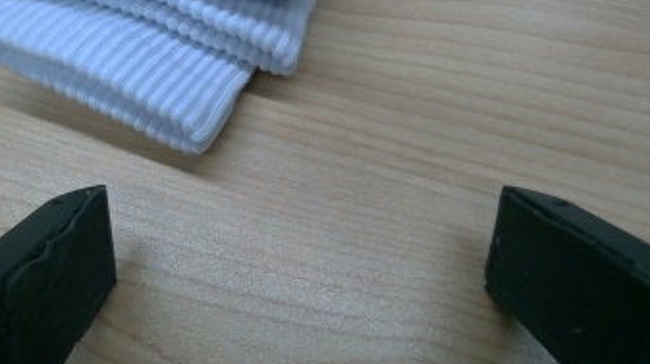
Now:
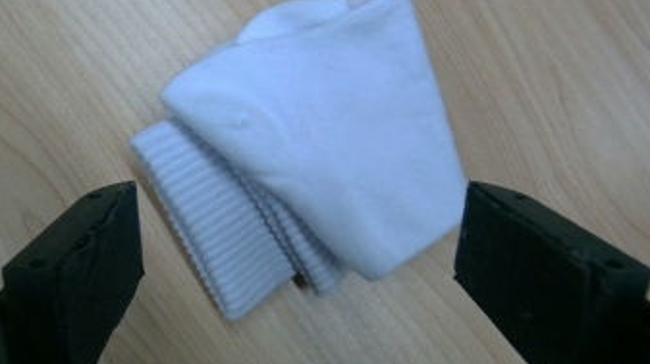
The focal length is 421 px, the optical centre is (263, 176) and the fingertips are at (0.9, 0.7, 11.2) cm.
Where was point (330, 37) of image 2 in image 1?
out of view
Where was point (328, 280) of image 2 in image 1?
[281, 36]
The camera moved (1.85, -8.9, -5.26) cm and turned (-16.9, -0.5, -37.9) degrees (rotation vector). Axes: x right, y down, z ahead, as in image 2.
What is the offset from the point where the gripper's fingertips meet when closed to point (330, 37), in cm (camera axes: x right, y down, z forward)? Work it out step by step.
Match in image 1: out of view, so can't triangulate
Depth ≈ 14.3 cm
Right of the camera = (x - centre x) × depth / focal length = (330 - 263) × 14.3 / 421 = 2.3 cm
Down from the camera = (y - centre y) × depth / focal length = (37 - 176) × 14.3 / 421 = -4.7 cm
From the fingertips = (right, down, depth) - fingertips = (2.3, -4.7, 14.3) - (0.9, 0.7, 11.2) = (1.4, -5.4, 3.1) cm
Between the fingers? no
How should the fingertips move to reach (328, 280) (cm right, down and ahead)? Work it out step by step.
Match in image 1: (281, 36)
Lens distortion: small
Corrected for the turn = (281, 36) rotated by (16.9, 0.5, 37.9) degrees = (425, -61)
Shift in y = -61 - 280 = -341 px
Pixels from centre = -61 - 176 = -237 px
Depth = (focal length × move down - pixels from centre × move ahead) / shift = (421 × (-8.9) - (-237) × (-5.26)) / (-341) = (-3746.9 - 1246.62) / (-341) = -4993.52 / (-341) = 14.6 cm
Right of the camera = (x - centre x) × depth / focal length = (328 - 263) × 14.6 / 421 = 2.3 cm
Down from the camera = (y - centre y) × depth / focal length = (280 - 176) × 14.6 / 421 = 3.6 cm
From the fingertips = (right, down, depth) - fingertips = (2.3, 3.6, 14.6) - (0.9, 0.7, 11.2) = (1.4, 2.9, 3.4) cm
Between the fingers? no
